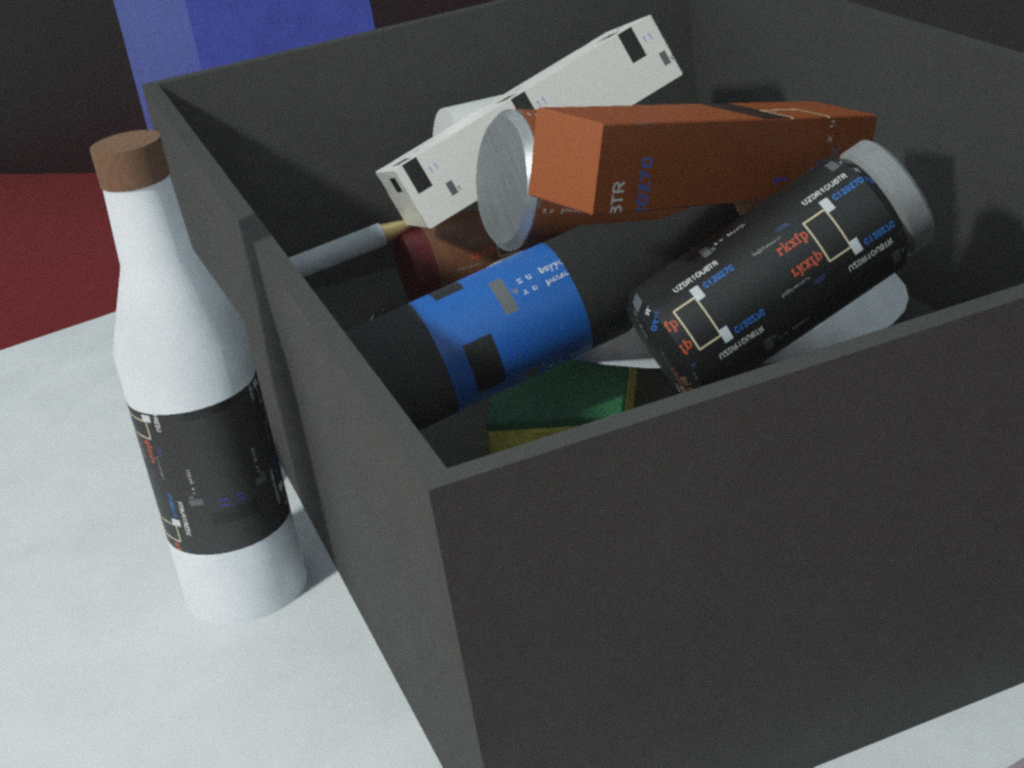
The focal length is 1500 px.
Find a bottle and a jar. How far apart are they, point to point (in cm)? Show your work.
Bottle: pixel (525, 312), depth ≈ 73.3 cm
Jar: pixel (782, 267), depth ≈ 69.6 cm
Offset across the image ≈ 12.0 cm
Depth offset = 73.3 - 69.6 = 3.7 cm
Straight-line distance = √(offset across the image² + depth offset²) = √(12.0² + 3.7²) = 12.6 cm
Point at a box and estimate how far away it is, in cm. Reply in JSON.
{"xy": [569, 82], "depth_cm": 87.1}
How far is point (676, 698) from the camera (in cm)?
53.5
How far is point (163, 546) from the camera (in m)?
0.789
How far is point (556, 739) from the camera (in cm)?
52.2
